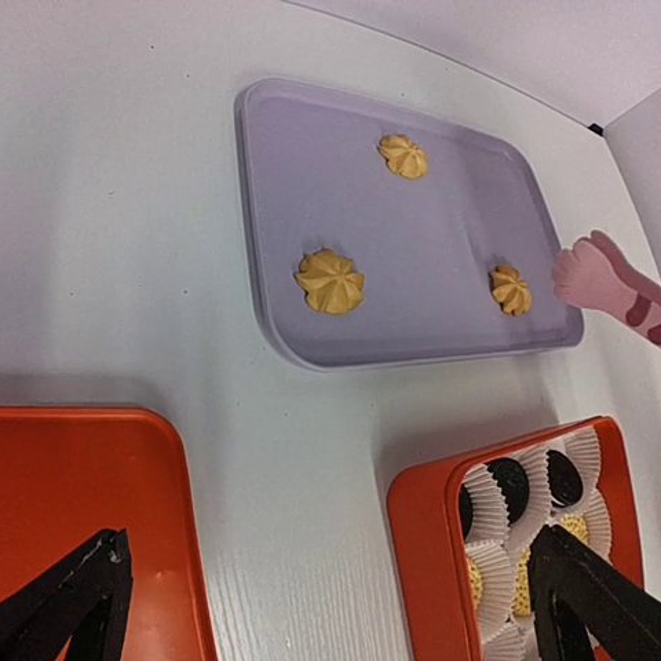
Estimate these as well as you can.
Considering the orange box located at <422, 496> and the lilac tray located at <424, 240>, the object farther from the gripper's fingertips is the lilac tray.
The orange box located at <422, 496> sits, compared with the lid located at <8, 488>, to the right in the photo.
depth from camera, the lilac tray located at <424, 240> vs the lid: farther
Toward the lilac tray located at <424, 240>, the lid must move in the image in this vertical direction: up.
